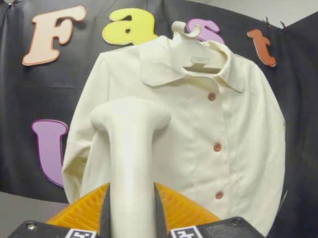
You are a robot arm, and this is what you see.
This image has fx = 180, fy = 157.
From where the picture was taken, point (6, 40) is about 51 centimeters away.
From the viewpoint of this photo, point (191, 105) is 30 centimeters away.
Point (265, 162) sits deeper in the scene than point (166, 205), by 21 centimeters.
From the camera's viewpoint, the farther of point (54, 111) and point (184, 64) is point (54, 111).
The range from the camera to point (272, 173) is 32 centimeters.
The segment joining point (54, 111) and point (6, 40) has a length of 46 centimeters.
